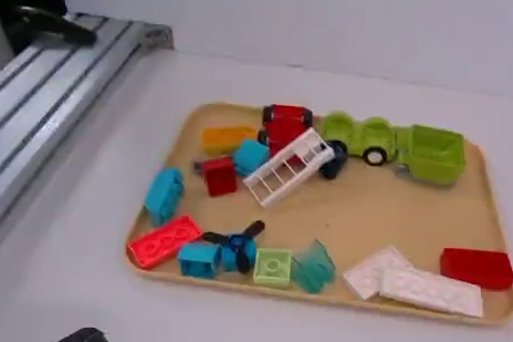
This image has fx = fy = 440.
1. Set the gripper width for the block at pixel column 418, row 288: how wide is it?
approx. 32 millimetres
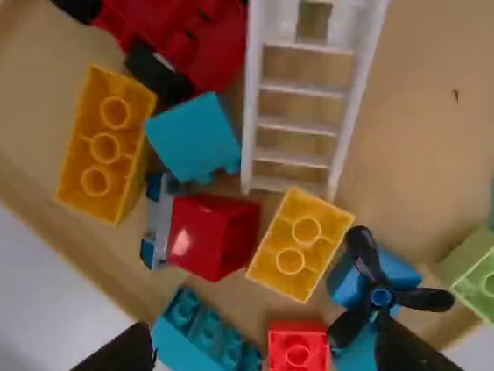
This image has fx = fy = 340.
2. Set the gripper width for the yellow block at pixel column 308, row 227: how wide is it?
approx. 31 millimetres
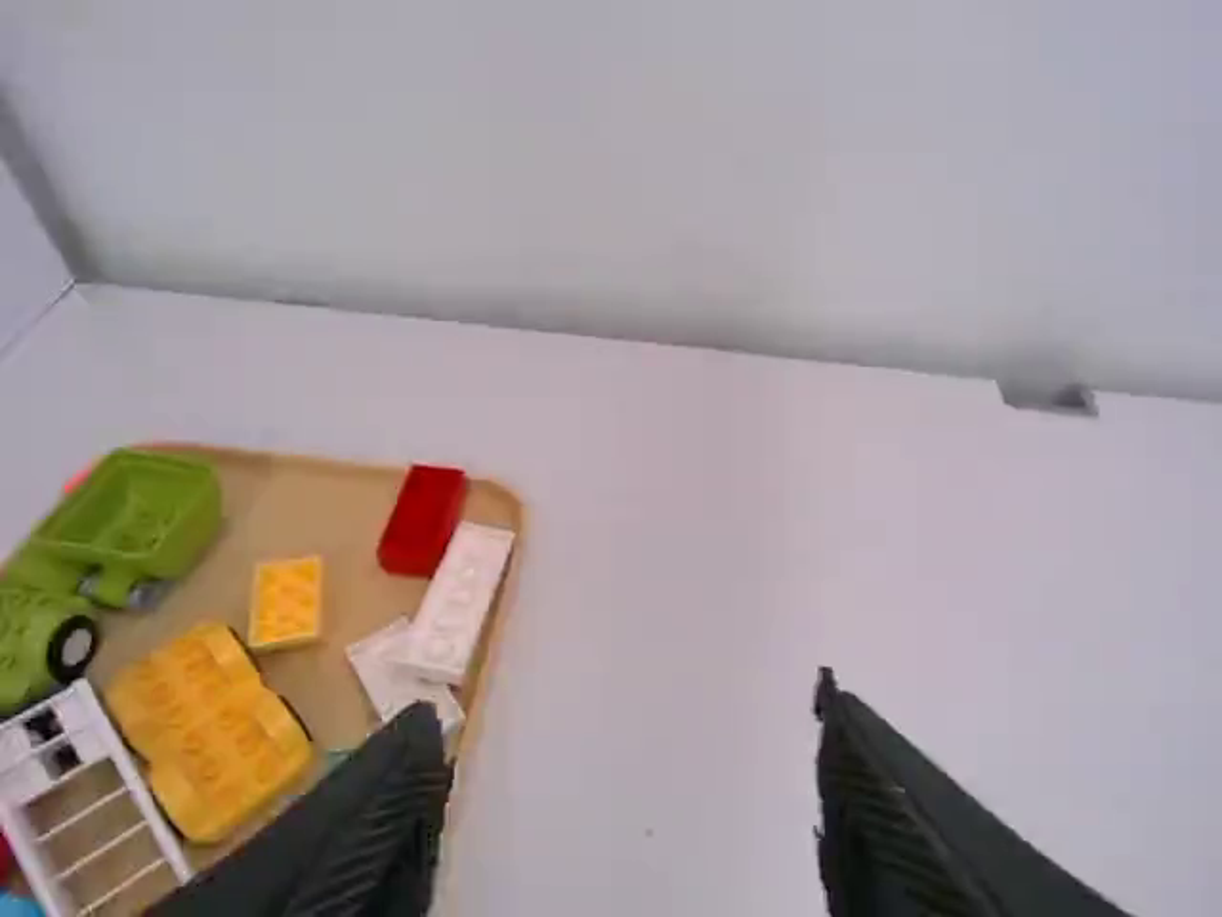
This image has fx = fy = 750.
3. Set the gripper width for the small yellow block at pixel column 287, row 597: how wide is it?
approx. 33 millimetres
